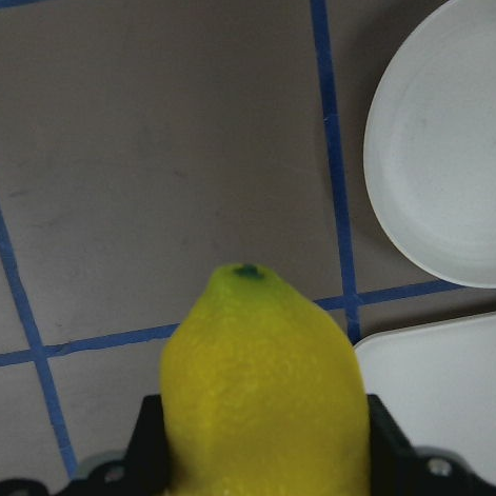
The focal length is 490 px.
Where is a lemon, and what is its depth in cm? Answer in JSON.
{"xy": [265, 400], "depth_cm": 12.6}
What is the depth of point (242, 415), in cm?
12.5
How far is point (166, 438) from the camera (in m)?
0.14
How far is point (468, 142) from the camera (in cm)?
33.6
